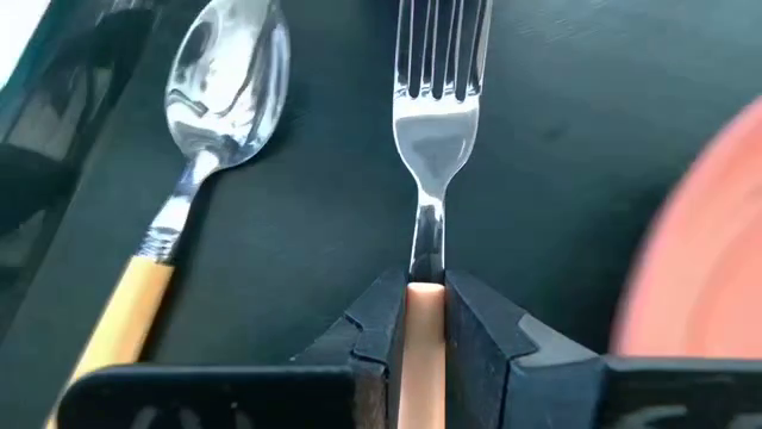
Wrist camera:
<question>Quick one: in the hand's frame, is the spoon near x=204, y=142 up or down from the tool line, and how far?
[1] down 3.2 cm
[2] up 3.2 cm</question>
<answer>2</answer>
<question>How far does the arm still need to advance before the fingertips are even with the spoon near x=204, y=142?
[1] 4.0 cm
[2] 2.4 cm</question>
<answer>1</answer>
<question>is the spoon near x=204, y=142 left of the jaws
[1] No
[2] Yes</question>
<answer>2</answer>
